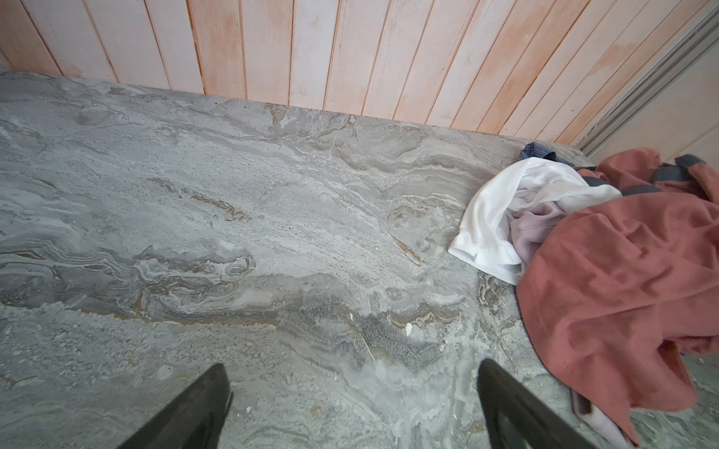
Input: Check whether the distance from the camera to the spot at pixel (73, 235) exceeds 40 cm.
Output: No
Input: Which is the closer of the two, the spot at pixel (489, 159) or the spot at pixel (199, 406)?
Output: The spot at pixel (199, 406)
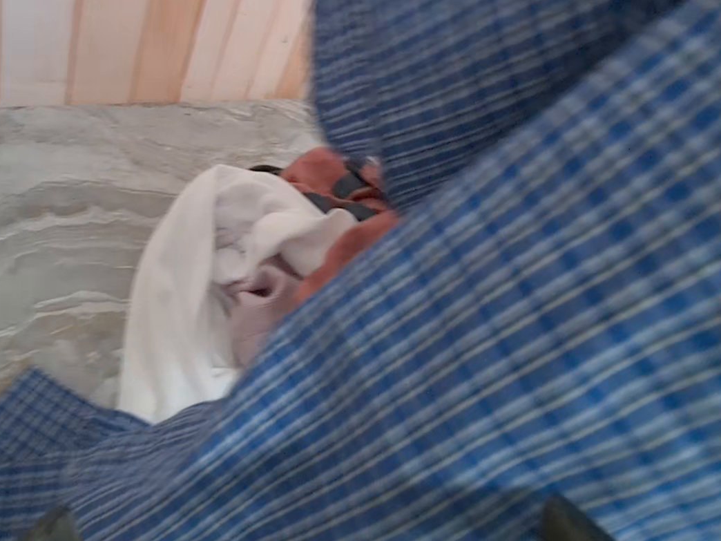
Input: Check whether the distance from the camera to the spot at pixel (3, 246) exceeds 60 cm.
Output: No
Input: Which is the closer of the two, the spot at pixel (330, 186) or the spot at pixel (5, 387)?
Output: The spot at pixel (5, 387)
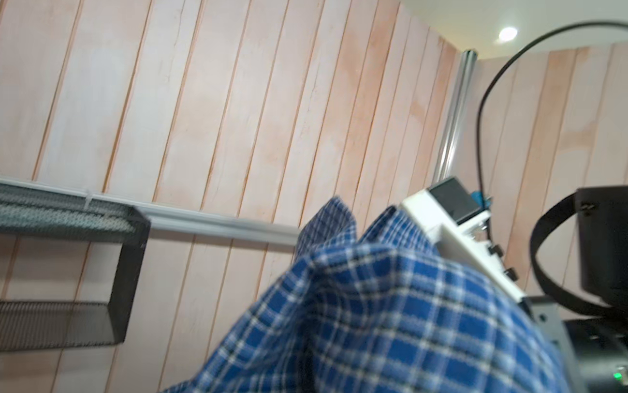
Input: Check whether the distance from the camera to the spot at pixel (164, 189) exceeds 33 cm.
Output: Yes
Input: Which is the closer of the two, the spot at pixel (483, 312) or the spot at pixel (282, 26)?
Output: The spot at pixel (483, 312)
